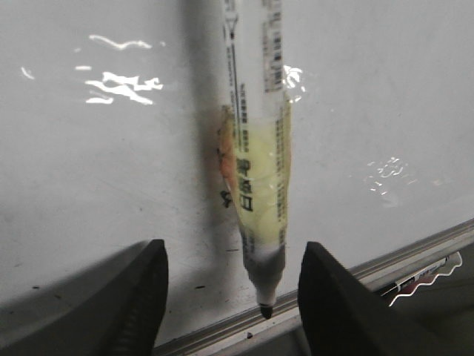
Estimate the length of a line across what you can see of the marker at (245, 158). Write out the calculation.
Real size ≈ 2.3 cm
Opposite edges: (219, 158), (290, 159)
Size in the image = √((290 − 219)² + (159 − 158)²) = 71 px
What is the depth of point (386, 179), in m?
0.192
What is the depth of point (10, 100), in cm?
8.2
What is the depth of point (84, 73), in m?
0.089
